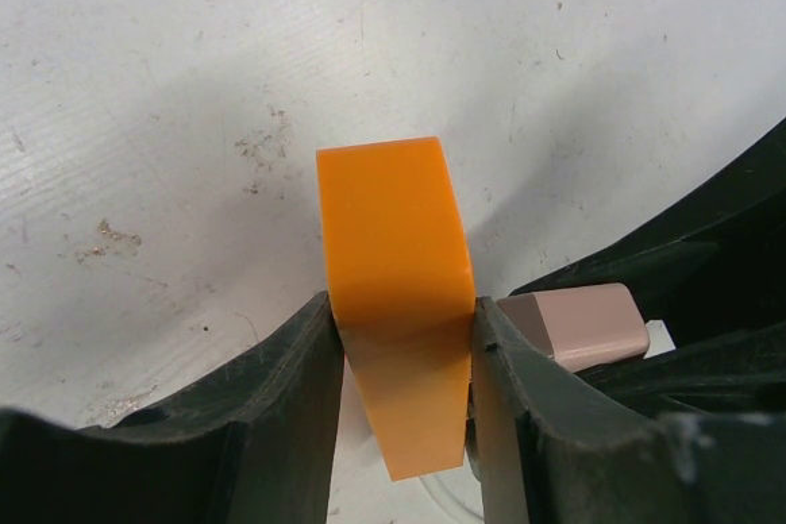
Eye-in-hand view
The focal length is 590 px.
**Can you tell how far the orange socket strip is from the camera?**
About 5in

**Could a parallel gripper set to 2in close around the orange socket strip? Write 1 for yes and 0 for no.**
1

